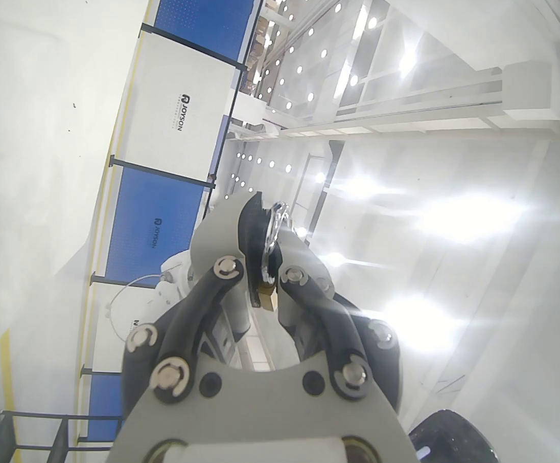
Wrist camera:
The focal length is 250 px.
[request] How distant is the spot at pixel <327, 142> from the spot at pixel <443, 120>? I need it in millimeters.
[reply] They're about 2391 mm apart.
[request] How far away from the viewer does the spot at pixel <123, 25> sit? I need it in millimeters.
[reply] Maybe 391 mm.
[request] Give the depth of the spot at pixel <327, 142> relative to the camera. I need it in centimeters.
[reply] 581.1 cm from the camera.
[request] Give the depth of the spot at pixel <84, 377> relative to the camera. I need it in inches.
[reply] The spot at pixel <84, 377> sits about 138.1 in away.
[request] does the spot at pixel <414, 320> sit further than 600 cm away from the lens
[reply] no
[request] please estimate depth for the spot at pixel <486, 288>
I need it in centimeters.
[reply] The depth is 413.9 cm.
